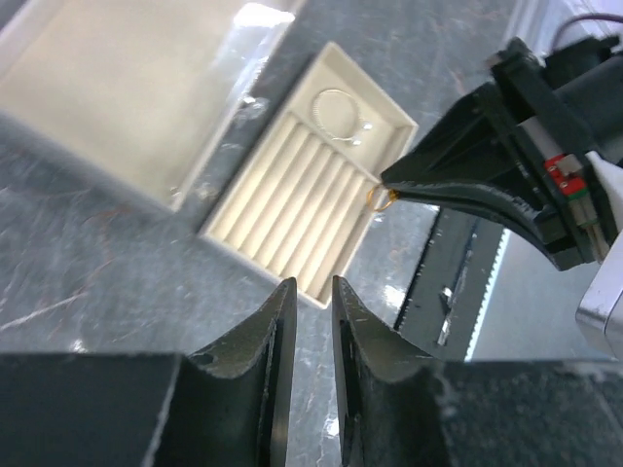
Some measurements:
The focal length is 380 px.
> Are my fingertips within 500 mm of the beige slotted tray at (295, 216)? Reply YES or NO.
YES
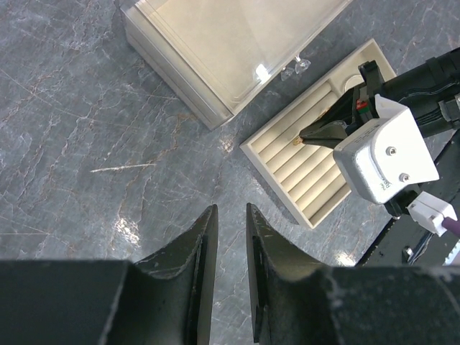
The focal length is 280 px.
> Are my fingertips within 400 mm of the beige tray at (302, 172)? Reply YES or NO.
YES
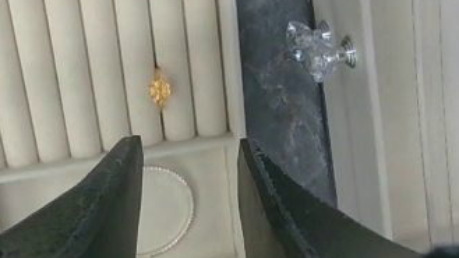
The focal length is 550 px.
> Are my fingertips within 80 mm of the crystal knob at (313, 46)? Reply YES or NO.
NO
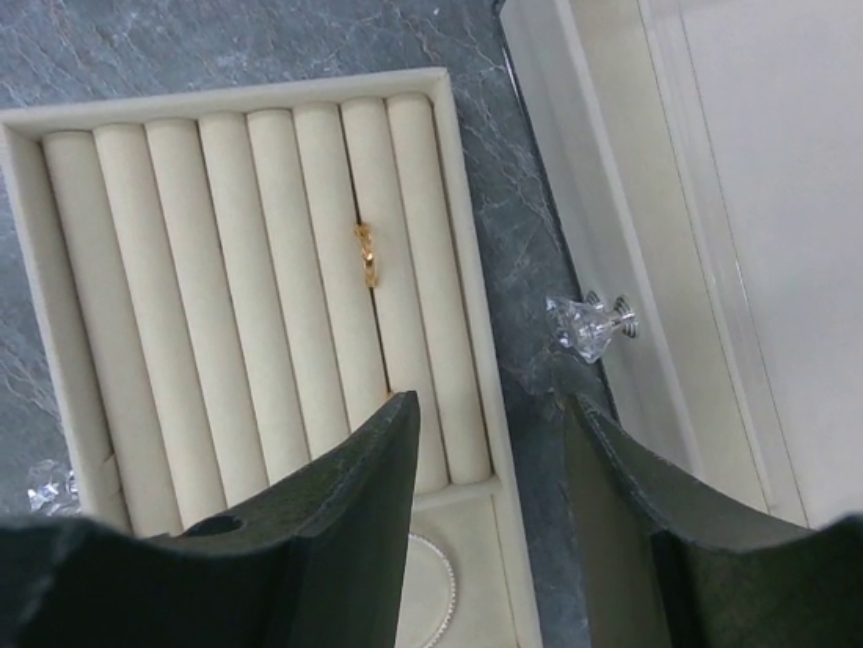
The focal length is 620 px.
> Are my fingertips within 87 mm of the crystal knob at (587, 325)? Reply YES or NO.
YES
